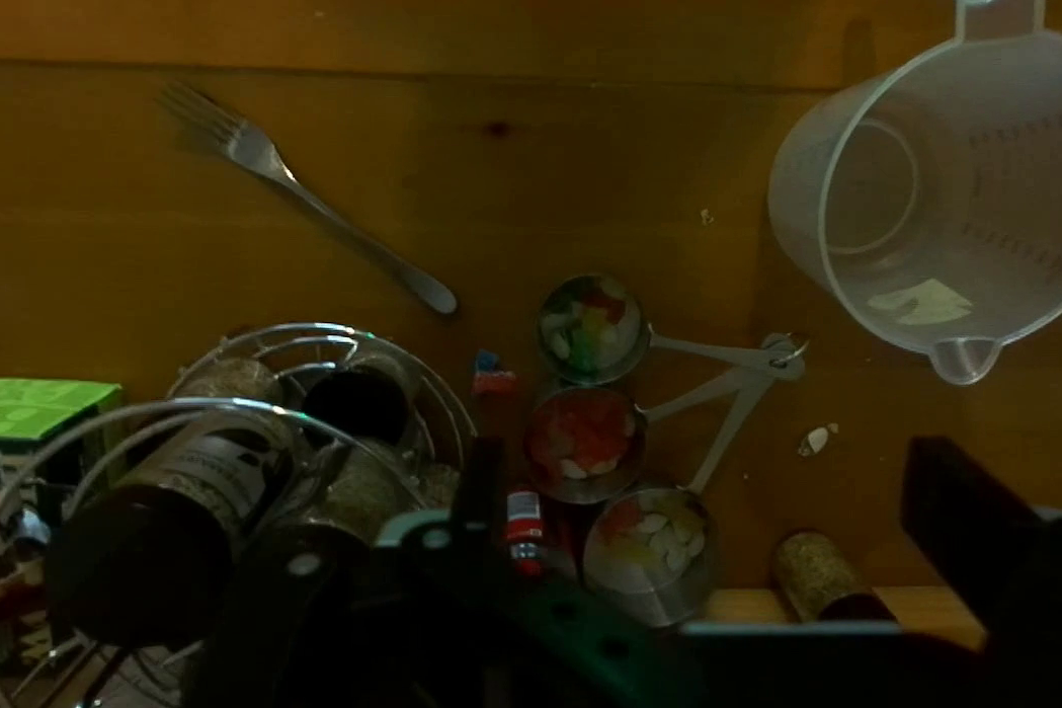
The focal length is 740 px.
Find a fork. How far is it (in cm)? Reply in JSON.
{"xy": [228, 130], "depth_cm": 39.9}
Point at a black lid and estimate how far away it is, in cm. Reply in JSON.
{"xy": [139, 555], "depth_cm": 19.7}
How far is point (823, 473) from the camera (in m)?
0.474
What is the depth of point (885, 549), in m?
0.493
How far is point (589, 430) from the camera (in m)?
0.436
